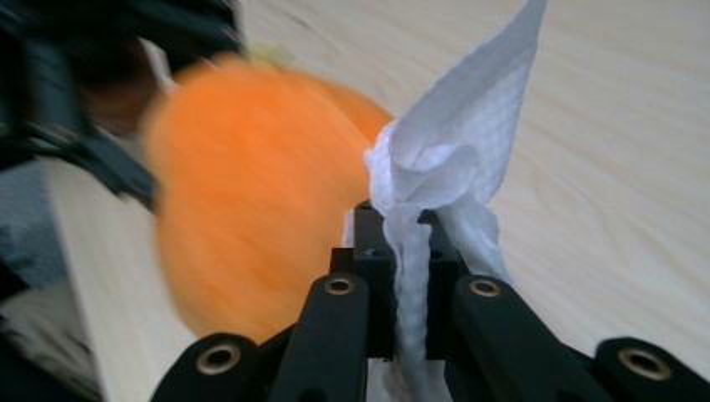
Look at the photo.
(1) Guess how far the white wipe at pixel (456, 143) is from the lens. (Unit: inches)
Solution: The z-distance from the camera to the white wipe at pixel (456, 143) is 3.7 in.
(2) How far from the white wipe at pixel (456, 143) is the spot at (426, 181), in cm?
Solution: The actual distance between the spot at (426, 181) and the white wipe at pixel (456, 143) is close to 1.3 cm.
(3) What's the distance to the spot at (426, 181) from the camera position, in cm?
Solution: The range from the camera to the spot at (426, 181) is 9.2 cm.
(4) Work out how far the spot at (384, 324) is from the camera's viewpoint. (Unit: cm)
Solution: Measured from the camera, the spot at (384, 324) is 7.9 cm away.
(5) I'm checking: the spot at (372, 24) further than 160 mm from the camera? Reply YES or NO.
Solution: YES
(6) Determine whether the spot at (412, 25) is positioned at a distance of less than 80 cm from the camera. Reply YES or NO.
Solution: YES
